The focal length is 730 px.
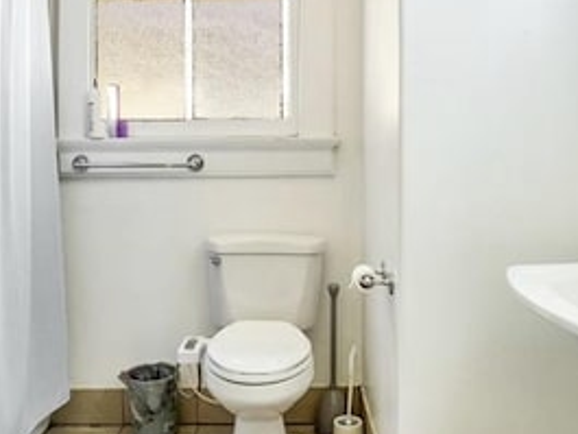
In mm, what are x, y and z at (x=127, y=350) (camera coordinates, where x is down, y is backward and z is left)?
(481, -2830, 593)

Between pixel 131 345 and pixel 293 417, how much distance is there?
656 millimetres

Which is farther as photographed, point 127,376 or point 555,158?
point 127,376

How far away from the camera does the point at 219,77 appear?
2.78m

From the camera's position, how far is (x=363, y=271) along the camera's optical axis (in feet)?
6.83

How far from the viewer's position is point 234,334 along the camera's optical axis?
7.79 feet

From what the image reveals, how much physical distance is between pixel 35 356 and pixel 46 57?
1.01m

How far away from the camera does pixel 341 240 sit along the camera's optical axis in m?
2.75

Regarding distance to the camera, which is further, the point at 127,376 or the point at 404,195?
the point at 127,376

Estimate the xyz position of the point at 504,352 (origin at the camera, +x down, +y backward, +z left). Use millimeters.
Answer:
(328, -1818, -536)

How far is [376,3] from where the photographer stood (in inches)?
87.4

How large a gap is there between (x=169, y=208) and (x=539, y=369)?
4.85ft

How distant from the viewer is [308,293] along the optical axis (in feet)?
8.70

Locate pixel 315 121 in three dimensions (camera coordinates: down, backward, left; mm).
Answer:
(-366, -2712, -102)

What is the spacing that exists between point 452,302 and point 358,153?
1.01 m

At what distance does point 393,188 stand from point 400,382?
479 mm

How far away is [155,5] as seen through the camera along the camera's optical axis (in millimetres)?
2752

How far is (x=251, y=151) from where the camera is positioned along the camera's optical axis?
2710 mm

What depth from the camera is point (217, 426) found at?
2797 mm

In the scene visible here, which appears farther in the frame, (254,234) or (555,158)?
(254,234)

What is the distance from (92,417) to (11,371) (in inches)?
24.3
